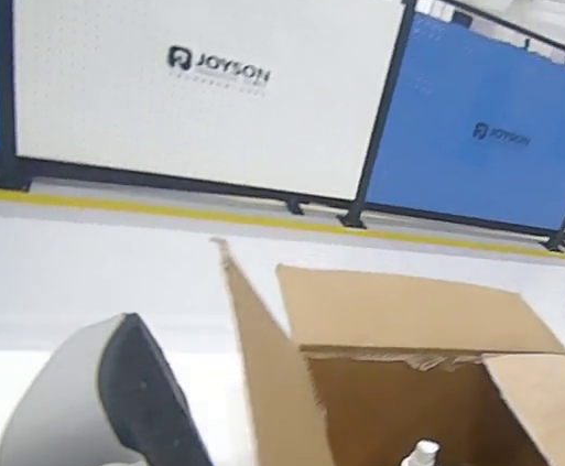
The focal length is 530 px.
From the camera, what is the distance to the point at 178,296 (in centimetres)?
191.2

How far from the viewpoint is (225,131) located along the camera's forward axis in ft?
8.313

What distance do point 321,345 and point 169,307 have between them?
148.2 centimetres

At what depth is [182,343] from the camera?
5.564ft

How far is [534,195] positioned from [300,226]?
1.481 metres

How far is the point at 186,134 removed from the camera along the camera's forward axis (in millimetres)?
2502

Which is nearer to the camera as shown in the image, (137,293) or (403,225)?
(137,293)

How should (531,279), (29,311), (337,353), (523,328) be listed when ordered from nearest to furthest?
1. (337,353)
2. (523,328)
3. (29,311)
4. (531,279)

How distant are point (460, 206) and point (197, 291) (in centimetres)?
168.6

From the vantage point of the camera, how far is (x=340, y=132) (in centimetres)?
265.0

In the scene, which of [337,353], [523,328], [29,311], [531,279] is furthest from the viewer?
[531,279]

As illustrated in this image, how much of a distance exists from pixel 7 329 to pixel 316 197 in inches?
60.90

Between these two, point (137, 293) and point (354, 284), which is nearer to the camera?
point (354, 284)

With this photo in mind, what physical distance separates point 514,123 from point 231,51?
149.9 cm

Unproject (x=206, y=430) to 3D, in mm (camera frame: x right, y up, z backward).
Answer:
(-80, -201, -545)

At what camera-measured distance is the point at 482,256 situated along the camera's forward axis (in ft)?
9.132

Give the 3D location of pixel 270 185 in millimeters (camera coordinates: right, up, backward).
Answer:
(-50, 224, -2688)

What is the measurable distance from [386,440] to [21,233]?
1892mm

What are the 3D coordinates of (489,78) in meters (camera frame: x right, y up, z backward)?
(1.033, 0.793, -2.660)

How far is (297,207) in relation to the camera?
279.8 centimetres

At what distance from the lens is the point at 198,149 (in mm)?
2541

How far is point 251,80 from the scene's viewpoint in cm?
246.9

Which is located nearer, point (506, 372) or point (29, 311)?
point (506, 372)
